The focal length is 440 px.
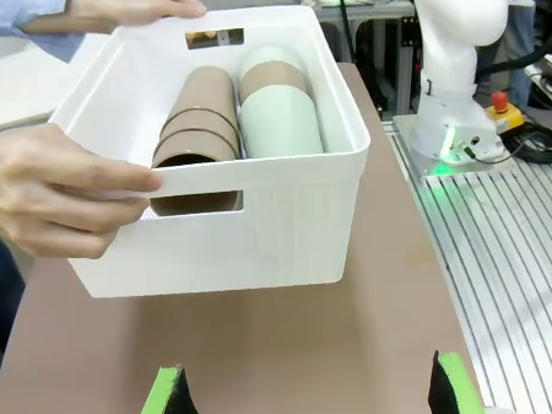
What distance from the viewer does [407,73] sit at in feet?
6.902

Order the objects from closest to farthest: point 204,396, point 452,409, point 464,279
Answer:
point 452,409 → point 204,396 → point 464,279

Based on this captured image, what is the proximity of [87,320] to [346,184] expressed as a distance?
432mm

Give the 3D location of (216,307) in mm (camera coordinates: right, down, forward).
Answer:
(-75, 127, 548)

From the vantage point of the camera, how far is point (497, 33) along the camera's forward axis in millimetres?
679

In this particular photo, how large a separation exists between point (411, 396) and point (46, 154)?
421 millimetres

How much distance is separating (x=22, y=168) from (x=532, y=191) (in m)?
0.946

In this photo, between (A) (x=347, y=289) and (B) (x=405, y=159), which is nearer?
(A) (x=347, y=289)

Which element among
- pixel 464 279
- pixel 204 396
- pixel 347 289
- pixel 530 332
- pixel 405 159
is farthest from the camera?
pixel 405 159

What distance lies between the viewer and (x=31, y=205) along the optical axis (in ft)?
0.743

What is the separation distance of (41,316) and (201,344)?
0.823 feet

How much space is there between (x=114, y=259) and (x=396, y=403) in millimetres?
327

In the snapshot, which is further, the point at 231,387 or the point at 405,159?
the point at 405,159

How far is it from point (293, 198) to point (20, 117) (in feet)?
3.512

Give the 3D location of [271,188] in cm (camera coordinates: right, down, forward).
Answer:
(-0.3, -1.2, 27.8)

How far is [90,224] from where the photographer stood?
9.57 inches

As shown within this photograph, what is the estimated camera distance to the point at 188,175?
0.861 feet

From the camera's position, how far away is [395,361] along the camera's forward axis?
1.542ft

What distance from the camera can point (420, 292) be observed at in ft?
1.762

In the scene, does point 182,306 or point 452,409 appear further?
point 182,306

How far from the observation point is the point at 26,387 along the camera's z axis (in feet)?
1.551

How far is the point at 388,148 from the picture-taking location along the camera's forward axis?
765mm

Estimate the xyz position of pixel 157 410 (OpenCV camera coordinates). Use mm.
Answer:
(-31, 53, 105)
